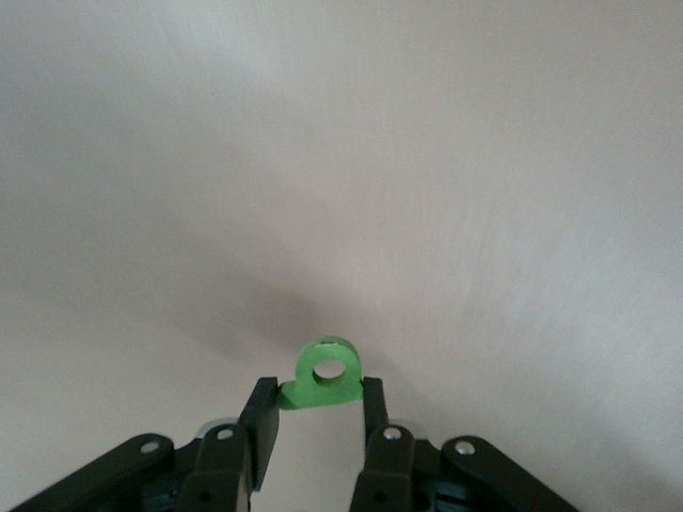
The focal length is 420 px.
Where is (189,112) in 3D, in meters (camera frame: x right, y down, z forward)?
(-0.067, -0.064, 0.178)

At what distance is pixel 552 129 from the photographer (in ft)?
0.566

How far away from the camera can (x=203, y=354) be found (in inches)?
7.64

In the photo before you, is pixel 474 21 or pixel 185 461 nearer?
pixel 185 461

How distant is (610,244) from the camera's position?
179 mm

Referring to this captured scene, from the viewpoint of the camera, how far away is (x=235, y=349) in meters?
0.193

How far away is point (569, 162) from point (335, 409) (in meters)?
0.151

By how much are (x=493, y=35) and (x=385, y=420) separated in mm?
155

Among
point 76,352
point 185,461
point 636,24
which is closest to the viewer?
point 185,461

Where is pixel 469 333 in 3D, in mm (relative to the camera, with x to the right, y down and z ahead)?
(56, 33, 187)

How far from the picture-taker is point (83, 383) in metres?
0.199

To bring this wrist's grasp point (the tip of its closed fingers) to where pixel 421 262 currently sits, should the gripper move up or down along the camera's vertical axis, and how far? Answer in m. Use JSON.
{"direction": "up", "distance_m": 0.061}

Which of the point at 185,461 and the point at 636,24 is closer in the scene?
the point at 185,461

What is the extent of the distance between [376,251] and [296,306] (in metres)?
0.044

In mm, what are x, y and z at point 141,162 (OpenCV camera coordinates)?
(-90, -43, 182)

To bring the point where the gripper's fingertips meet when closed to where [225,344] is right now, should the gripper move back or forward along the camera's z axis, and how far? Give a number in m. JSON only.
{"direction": "forward", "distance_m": 0.029}

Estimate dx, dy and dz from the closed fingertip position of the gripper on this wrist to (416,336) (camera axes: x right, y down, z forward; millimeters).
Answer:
(43, -28, 24)

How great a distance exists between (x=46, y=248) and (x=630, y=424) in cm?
28.3

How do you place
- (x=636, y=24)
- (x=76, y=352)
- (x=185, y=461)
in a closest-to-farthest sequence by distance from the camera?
(x=185, y=461) → (x=636, y=24) → (x=76, y=352)

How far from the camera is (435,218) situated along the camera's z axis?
180 millimetres

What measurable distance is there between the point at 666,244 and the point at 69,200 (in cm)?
26.5

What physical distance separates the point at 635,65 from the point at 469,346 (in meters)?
0.135

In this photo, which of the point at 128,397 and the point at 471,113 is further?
the point at 128,397

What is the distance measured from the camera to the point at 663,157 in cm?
17.2

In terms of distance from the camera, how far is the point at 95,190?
0.606ft

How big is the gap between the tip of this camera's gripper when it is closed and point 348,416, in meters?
0.036

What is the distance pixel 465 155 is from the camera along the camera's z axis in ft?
0.576
